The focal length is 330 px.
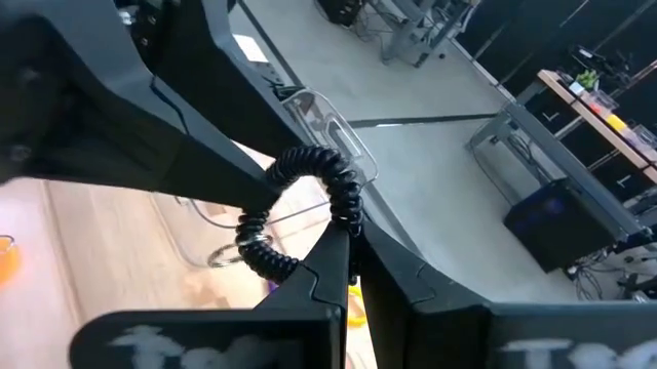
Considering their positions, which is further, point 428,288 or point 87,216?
point 87,216

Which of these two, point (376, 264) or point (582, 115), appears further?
point (582, 115)

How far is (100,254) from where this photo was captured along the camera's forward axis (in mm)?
321

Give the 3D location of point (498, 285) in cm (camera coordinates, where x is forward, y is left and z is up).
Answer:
(208.1, -107.3, -65.0)

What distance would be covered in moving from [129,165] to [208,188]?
0.077 feet

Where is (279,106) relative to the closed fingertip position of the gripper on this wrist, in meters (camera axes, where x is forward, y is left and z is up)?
(0.026, 0.030, 0.049)

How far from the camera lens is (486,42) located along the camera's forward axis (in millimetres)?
4535

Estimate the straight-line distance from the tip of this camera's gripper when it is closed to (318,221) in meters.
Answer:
0.38

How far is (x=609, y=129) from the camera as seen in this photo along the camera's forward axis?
226.5 cm

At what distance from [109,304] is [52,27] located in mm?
307

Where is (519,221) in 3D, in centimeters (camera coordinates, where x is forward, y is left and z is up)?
(250.5, -145.4, -30.1)

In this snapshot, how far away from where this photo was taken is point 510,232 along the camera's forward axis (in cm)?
256.0

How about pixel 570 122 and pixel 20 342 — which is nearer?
pixel 20 342

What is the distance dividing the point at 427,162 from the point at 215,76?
2606 mm

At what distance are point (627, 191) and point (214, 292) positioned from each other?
3139mm

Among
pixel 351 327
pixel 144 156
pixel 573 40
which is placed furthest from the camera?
pixel 573 40

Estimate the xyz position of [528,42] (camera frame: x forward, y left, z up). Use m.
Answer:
(4.176, -2.536, 1.762)

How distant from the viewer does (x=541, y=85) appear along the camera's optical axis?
2567 millimetres

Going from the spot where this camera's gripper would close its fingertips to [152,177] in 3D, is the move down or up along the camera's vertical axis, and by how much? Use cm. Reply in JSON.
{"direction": "up", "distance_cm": 2.0}

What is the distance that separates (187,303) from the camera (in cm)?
33.2

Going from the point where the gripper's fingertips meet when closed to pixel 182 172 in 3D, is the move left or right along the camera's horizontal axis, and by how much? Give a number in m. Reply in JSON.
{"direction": "left", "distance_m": 0.054}

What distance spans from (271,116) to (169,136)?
48mm

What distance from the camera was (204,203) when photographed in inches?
16.06

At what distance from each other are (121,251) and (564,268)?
3024mm

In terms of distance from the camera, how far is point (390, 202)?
206.7 centimetres

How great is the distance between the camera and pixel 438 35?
3729 millimetres

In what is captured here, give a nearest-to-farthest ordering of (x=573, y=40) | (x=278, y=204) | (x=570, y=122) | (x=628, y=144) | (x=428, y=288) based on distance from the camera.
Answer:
(x=428, y=288), (x=278, y=204), (x=628, y=144), (x=570, y=122), (x=573, y=40)
